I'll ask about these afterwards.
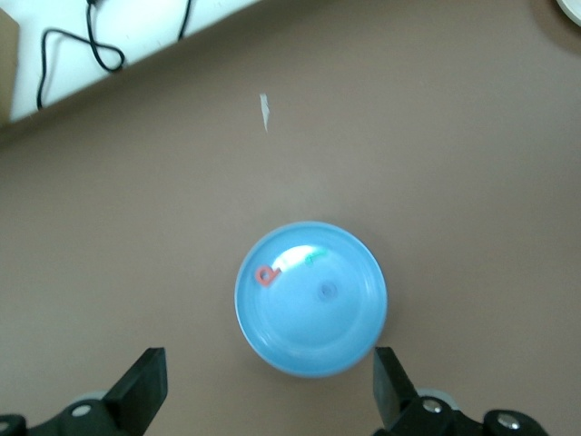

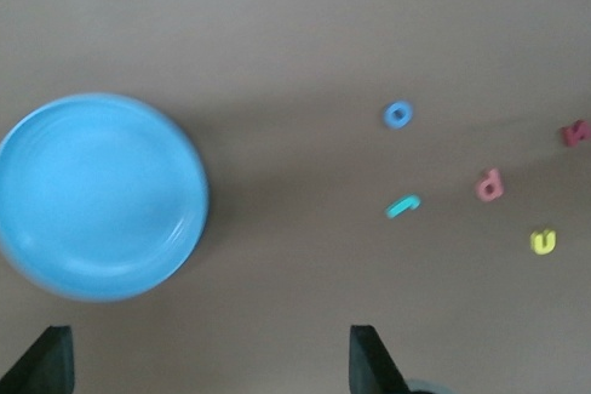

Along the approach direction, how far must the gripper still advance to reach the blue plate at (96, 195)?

About 28.7 centimetres along the axis.

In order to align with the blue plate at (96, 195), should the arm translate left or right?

Left!

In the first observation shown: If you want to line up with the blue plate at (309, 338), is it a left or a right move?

Pretty sure it's right.

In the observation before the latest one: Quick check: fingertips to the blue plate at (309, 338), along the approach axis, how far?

About 29.7 centimetres, forward only.

